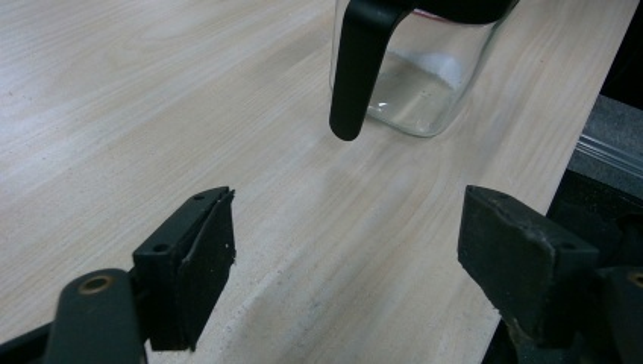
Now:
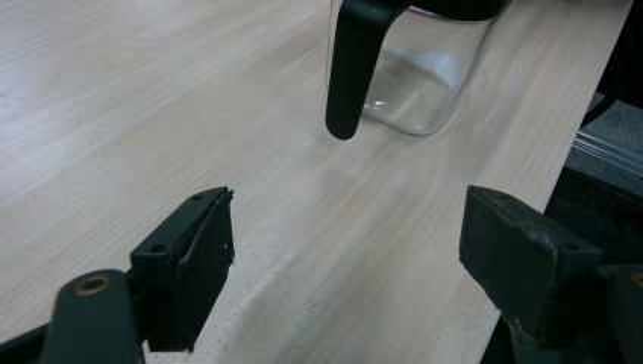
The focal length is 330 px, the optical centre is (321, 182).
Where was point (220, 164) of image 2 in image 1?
[225, 164]
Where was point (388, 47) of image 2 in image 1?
[392, 49]
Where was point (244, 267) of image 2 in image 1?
[248, 266]
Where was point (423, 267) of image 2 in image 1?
[426, 268]
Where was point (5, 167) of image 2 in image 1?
[13, 165]
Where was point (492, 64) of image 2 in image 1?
[495, 66]
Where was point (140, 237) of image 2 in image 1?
[145, 235]
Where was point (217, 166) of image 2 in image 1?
[222, 165]
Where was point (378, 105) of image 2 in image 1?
[381, 106]
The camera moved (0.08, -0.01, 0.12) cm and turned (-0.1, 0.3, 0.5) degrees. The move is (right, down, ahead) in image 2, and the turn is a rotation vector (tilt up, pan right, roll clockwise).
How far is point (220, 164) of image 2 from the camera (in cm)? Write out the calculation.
In image 1: (225, 164)
Lens distortion: small
Corrected for the turn = (225, 164) rotated by (0.1, -0.3, -0.5) degrees = (223, 164)
Disparity in x = 223 - 220 = 3 px, too small to triangulate
Estimated depth ≈ 16.3 cm
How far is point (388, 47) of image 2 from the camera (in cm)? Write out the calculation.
In image 1: (392, 49)
Lens distortion: small
Corrected for the turn = (392, 49) rotated by (0.1, -0.3, -0.5) degrees = (389, 48)
Disparity in x = 389 - 388 = 1 px, too small to triangulate
Estimated depth ≈ 14.2 cm
